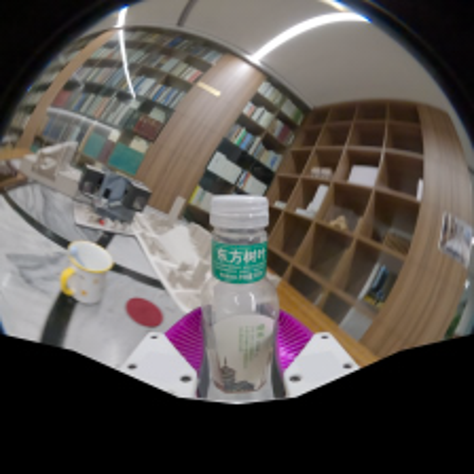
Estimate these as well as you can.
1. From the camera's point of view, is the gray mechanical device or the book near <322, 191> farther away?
The book is farther.
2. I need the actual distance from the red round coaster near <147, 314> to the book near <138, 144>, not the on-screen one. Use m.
Roughly 2.355m.
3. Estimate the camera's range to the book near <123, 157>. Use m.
Around 1.774m.
